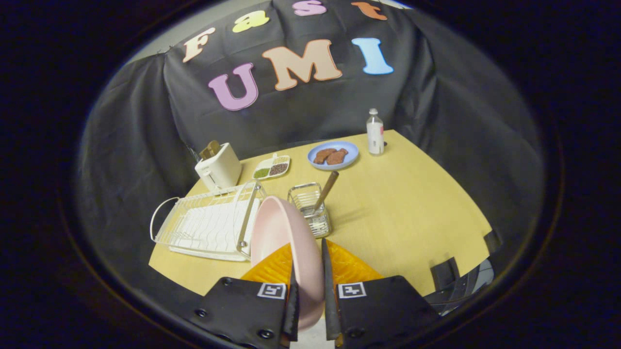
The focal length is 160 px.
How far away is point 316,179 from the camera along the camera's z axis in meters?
0.513

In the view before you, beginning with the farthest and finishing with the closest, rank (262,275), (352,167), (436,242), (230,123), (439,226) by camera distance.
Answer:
1. (230,123)
2. (352,167)
3. (439,226)
4. (436,242)
5. (262,275)

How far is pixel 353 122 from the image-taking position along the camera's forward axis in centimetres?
77.8

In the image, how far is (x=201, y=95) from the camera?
0.635 meters

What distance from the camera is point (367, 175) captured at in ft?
1.545

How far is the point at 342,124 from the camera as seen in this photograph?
79.4cm

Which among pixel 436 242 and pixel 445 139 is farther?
pixel 445 139

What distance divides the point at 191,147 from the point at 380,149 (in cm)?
112.8

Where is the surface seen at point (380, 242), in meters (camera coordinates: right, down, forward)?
(0.134, 0.144, 0.284)

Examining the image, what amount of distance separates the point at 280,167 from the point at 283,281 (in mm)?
559

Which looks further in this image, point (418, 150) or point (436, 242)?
point (418, 150)

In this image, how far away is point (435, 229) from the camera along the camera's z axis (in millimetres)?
264

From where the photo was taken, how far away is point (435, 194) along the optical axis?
1.131 ft

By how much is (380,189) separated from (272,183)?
1.174 ft

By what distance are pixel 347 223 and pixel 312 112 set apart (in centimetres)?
67.8

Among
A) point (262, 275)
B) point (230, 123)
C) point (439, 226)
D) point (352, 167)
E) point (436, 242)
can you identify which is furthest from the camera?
point (230, 123)

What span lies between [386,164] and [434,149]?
578mm

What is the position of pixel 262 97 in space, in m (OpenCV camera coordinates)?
(-0.277, -0.507, 0.705)

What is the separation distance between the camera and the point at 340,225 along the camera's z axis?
344 millimetres

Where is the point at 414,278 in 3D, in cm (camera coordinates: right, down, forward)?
(18.2, 20.6, 19.1)

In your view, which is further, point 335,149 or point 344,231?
point 335,149

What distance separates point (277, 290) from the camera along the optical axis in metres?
0.061

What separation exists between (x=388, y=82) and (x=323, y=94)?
34.8 centimetres
